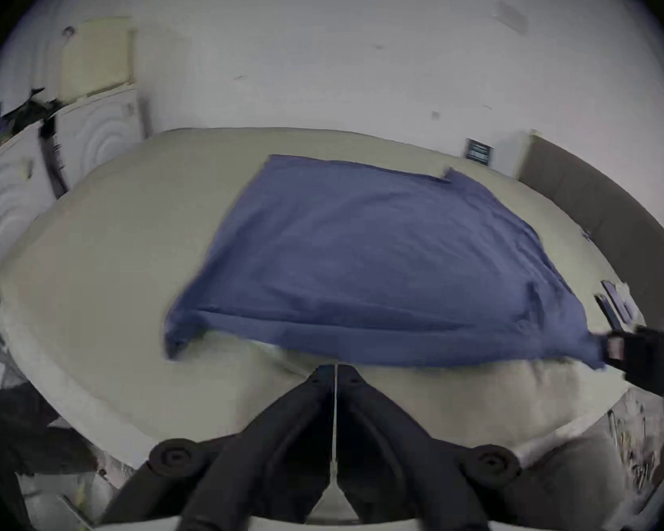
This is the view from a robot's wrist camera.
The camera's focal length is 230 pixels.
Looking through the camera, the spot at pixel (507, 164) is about 100.9 cm away.
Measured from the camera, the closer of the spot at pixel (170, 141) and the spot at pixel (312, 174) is the spot at pixel (312, 174).
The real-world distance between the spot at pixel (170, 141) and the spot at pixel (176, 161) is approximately 35.9 cm.
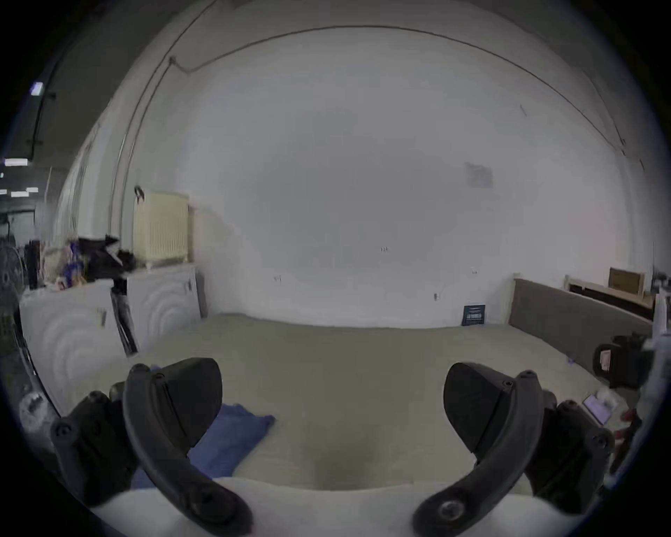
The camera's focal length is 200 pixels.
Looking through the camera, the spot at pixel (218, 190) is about 119.1 cm away.
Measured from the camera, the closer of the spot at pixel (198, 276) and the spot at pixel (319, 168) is the spot at pixel (319, 168).
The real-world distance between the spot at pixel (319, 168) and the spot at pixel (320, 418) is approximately 122.1 cm.
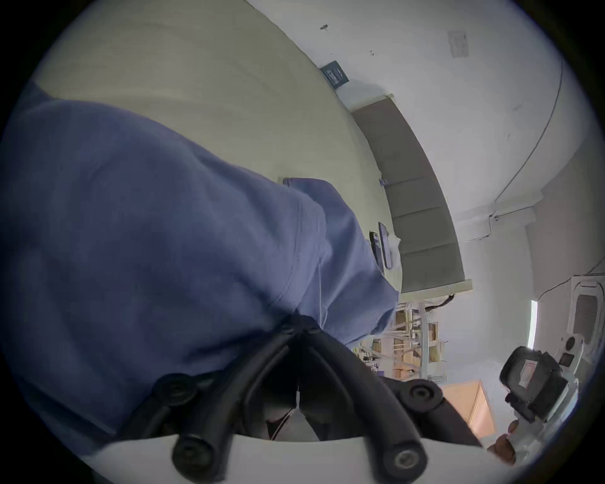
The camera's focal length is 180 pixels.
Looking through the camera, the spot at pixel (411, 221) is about 67.7 cm away.
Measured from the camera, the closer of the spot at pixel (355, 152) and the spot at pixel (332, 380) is the spot at pixel (332, 380).
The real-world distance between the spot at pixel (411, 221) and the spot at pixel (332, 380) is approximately 78.2 cm.
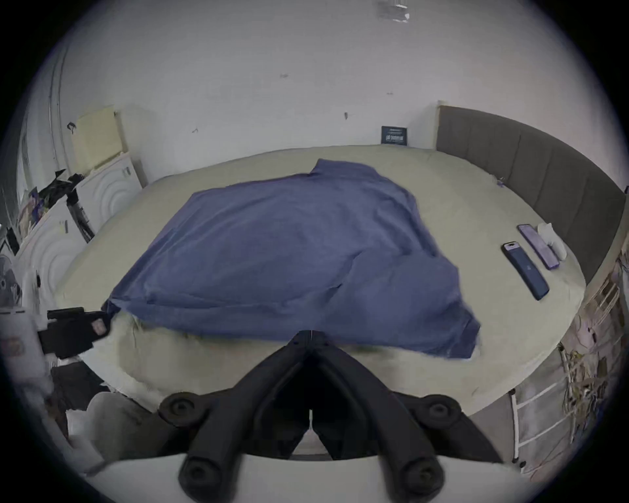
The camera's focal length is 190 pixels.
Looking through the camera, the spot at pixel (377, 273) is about 24.9 cm away.
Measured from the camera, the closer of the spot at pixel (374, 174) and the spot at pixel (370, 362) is the spot at pixel (370, 362).
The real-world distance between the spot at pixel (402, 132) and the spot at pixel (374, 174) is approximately 80.0 cm.
